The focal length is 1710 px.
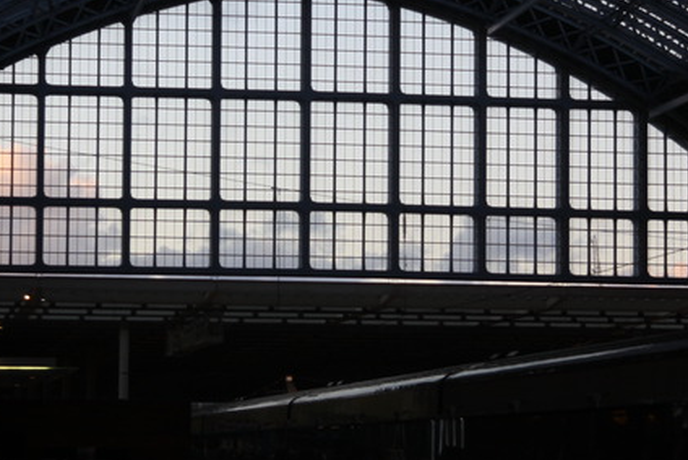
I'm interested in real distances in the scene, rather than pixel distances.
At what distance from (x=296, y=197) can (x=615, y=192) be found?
1324 cm

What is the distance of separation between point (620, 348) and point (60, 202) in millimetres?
42644

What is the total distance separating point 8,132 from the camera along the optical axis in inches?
2630

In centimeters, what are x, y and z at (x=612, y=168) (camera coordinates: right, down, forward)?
(1106, -254, 7054)

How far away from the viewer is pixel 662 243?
7031cm

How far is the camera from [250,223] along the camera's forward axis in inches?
2682

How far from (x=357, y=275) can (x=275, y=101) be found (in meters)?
7.70

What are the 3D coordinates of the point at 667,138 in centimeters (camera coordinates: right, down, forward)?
(1348, -379, 7140)

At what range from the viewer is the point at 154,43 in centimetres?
6823

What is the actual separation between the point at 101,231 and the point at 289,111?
890 cm

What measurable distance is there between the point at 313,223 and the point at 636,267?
13459 millimetres

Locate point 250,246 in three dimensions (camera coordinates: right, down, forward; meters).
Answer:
(-3.72, 0.65, 68.00)

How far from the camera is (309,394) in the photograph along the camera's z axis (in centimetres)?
5477

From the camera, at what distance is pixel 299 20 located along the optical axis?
2725 inches

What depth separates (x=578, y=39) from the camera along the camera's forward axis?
70481 mm

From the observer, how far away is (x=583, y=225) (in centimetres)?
7007

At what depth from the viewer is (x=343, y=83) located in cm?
6886

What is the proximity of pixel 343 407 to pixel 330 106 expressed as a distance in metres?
21.3
